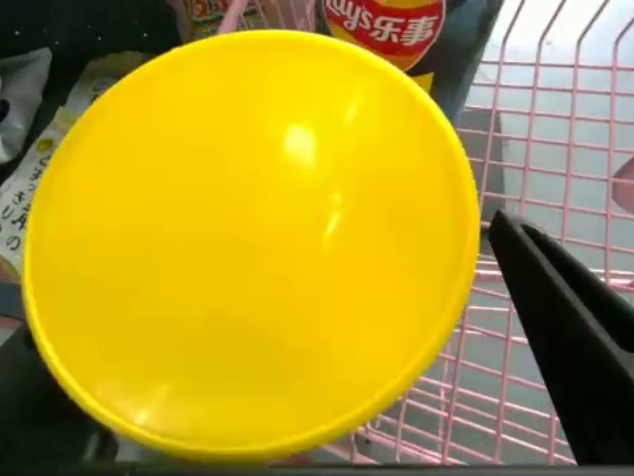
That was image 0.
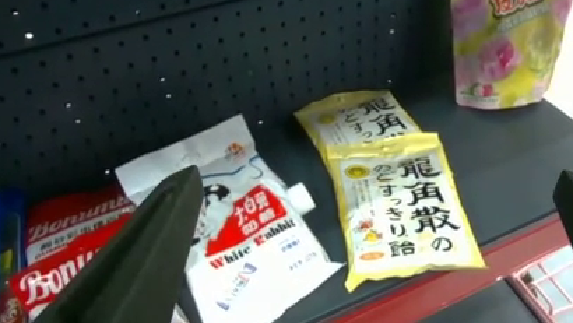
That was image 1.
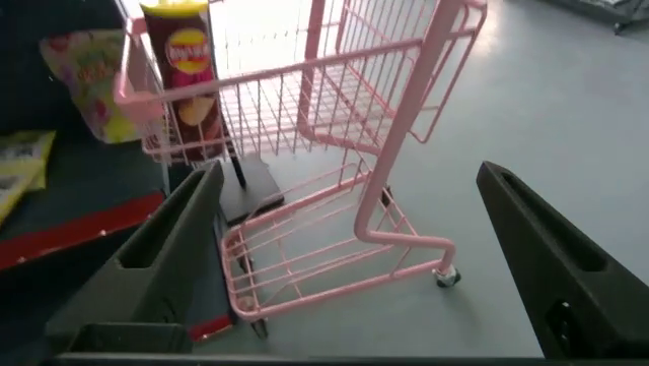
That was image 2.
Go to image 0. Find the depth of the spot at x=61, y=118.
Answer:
0.514 m
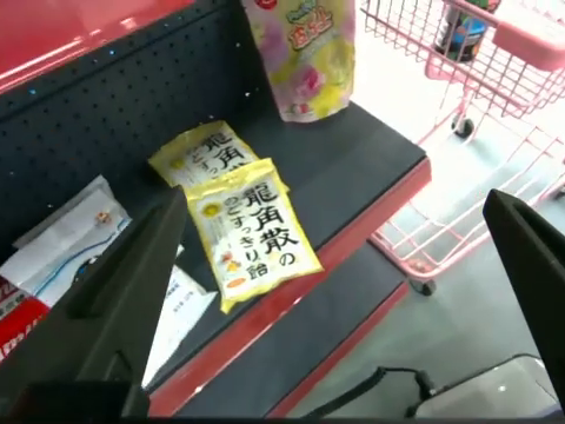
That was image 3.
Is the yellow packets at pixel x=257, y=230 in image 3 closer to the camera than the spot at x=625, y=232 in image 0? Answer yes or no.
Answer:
Yes
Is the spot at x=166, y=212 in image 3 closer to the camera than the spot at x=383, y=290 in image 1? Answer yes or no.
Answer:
Yes
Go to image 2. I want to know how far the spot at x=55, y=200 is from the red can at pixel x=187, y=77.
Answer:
0.391 m
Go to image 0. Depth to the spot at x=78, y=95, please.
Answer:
0.526 m
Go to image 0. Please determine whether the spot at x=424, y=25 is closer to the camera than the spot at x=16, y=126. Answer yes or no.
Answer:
Yes
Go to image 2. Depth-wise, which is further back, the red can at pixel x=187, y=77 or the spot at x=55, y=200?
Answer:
The spot at x=55, y=200
